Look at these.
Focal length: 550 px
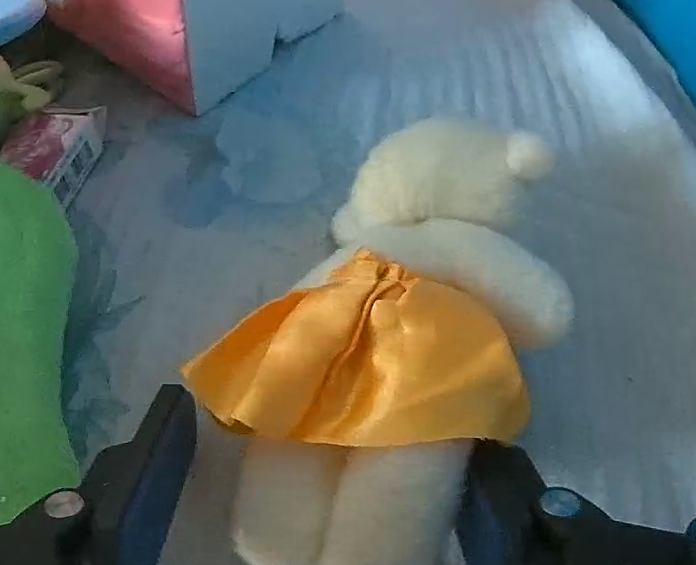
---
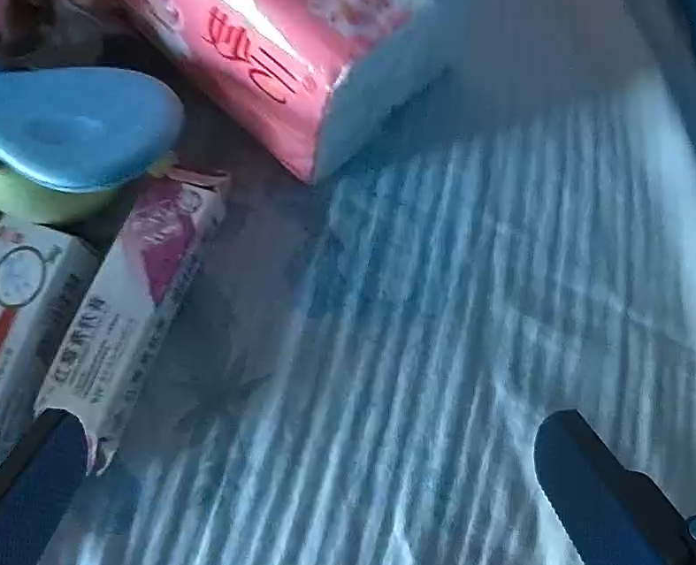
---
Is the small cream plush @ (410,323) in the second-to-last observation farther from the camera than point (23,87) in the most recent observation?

nope

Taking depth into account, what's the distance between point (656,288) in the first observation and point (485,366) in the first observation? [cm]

9.0 centimetres

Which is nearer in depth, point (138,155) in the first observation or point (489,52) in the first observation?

point (138,155) in the first observation

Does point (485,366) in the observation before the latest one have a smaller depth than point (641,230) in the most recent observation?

yep

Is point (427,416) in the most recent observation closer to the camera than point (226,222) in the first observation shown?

nope

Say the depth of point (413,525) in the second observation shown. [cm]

16.5 centimetres

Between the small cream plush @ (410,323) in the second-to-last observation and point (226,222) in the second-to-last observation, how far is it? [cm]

7.9 centimetres

